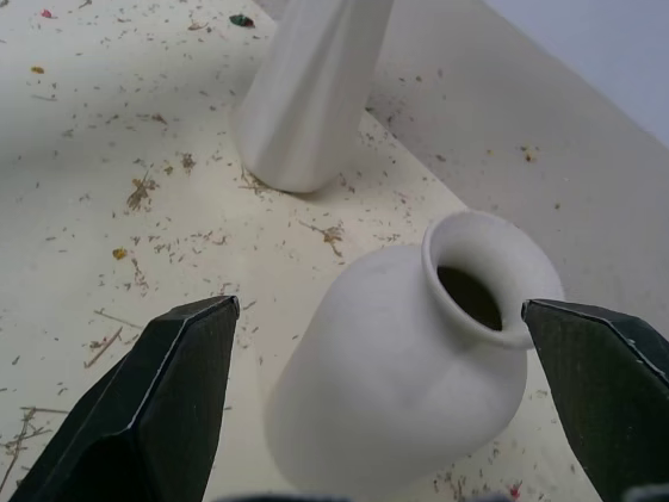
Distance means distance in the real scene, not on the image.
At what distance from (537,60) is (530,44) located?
41 mm

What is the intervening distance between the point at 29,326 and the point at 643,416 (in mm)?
229

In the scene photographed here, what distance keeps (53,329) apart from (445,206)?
265 mm

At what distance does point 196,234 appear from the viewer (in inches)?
10.53

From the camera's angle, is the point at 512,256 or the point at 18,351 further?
the point at 18,351

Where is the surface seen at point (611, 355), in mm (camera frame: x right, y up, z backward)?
(44, -17, -74)

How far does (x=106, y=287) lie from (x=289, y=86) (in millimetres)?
141

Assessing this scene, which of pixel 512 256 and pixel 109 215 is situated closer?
pixel 512 256

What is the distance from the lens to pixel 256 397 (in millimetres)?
222

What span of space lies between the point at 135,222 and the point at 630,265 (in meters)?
0.386

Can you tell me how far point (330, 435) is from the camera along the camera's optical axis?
15.7 centimetres

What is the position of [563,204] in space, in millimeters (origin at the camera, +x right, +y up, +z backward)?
(204, 41, -415)

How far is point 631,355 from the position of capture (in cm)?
6.9

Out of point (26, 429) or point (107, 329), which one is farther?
point (107, 329)

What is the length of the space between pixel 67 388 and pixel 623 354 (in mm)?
206

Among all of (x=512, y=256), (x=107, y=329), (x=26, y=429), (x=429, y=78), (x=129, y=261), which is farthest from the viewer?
(x=429, y=78)

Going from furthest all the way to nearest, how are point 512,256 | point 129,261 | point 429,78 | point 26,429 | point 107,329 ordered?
1. point 429,78
2. point 129,261
3. point 107,329
4. point 26,429
5. point 512,256

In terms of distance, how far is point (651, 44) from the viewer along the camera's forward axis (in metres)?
0.550

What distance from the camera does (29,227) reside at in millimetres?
237

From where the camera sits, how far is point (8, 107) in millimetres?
277

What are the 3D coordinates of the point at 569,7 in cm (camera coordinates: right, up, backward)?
(29.8, 30.9, -59.6)

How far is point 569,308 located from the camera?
0.090 m

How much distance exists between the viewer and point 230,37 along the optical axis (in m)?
0.399
